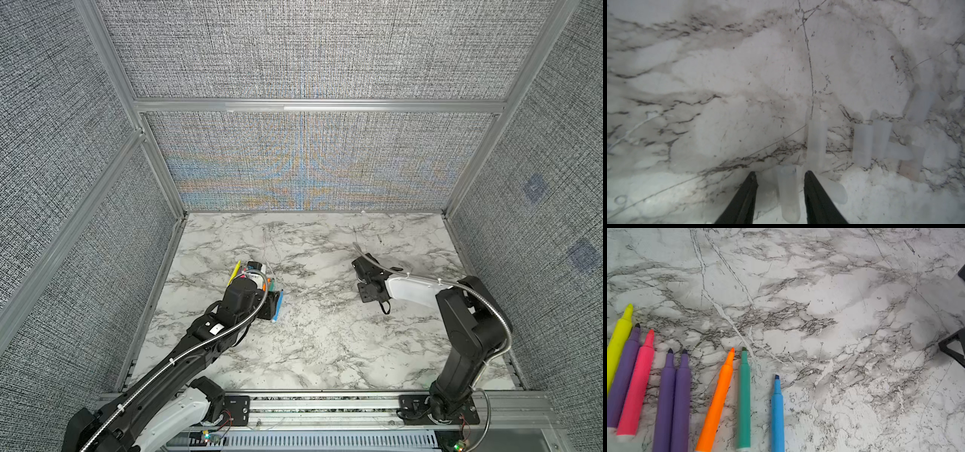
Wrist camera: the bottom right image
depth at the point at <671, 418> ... 23 centimeters
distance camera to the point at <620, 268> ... 31 centimeters
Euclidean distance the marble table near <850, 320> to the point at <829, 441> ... 19 centimeters
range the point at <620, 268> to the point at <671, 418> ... 23 centimeters
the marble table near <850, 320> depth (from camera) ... 34 centimeters
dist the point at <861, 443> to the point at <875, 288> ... 27 centimeters
